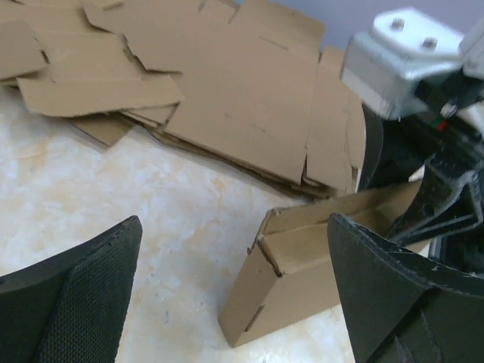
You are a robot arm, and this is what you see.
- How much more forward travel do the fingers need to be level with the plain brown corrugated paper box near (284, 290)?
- 0.8 centimeters
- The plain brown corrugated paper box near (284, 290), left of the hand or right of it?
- Right
